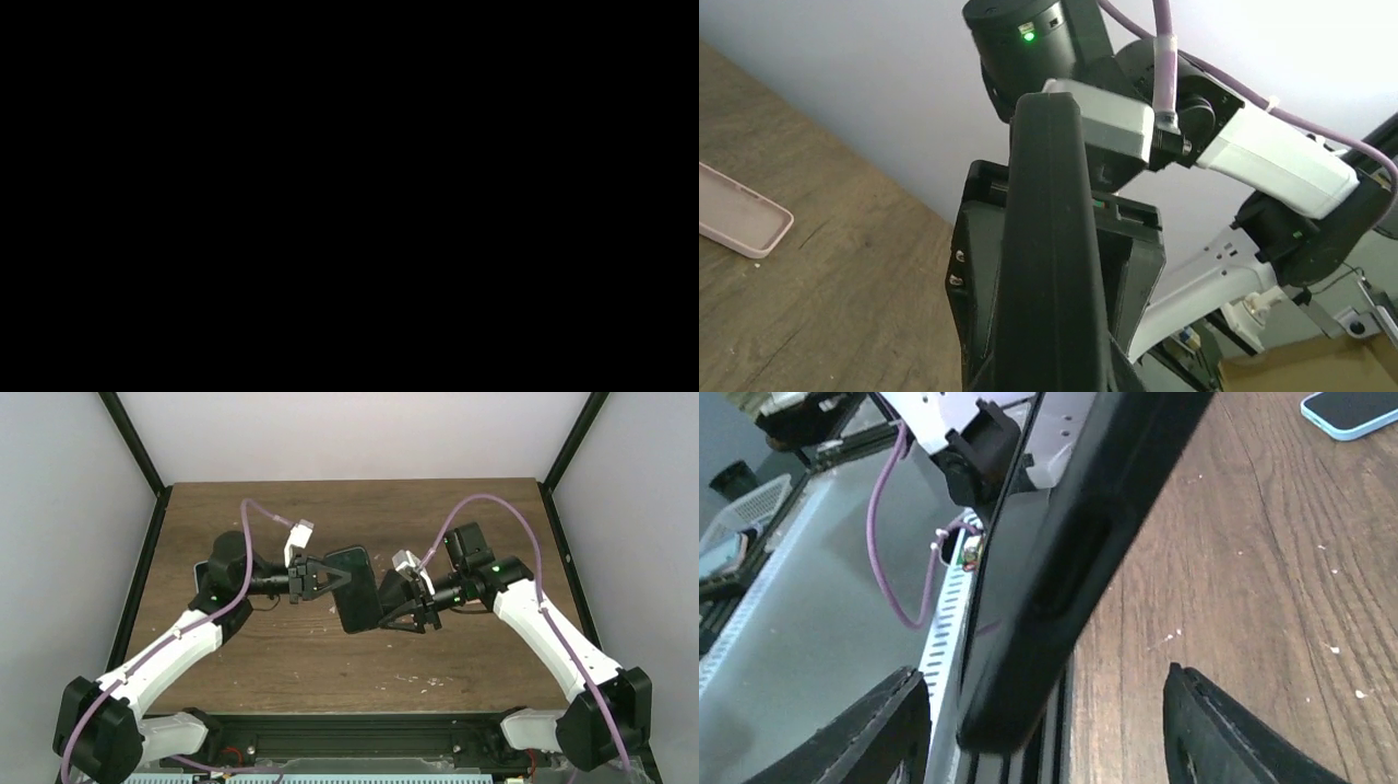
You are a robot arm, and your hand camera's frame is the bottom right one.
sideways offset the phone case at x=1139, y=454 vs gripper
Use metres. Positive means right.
0.010
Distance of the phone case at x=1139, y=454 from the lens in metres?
0.054
